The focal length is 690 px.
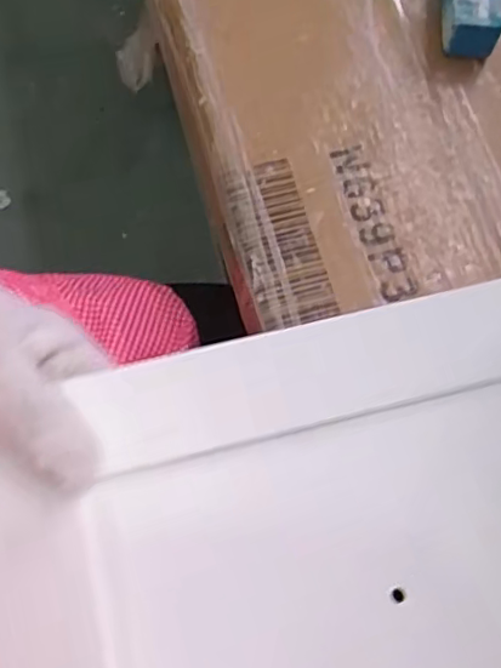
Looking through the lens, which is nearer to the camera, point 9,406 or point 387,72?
point 9,406

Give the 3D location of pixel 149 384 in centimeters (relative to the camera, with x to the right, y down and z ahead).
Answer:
(-4.0, 2.0, 27.2)

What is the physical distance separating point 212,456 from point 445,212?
154 mm

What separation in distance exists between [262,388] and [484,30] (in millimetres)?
202

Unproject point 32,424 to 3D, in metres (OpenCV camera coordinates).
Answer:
(-0.079, 0.033, 0.249)

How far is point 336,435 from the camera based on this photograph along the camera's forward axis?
0.891 feet

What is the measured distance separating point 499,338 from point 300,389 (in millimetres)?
84

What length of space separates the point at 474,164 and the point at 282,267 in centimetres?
10.6

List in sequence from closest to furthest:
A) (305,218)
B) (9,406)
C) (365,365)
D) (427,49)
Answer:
(9,406), (365,365), (305,218), (427,49)

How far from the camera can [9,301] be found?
0.28 metres

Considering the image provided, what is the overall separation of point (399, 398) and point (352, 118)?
0.14 m

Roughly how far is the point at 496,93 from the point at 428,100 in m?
0.04

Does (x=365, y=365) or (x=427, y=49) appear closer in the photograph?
(x=365, y=365)

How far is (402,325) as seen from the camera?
0.28 m

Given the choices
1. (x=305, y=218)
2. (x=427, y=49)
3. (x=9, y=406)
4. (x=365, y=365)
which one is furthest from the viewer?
(x=427, y=49)

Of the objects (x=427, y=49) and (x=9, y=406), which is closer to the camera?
(x=9, y=406)

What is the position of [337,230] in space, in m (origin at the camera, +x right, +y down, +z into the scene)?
(0.039, -0.046, 0.308)

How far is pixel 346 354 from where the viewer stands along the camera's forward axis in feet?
0.92

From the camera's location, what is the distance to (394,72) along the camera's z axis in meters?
0.34

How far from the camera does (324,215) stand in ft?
1.02

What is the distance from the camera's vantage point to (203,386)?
0.27 m

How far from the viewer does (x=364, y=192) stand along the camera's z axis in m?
0.32

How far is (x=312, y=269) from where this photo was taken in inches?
11.89
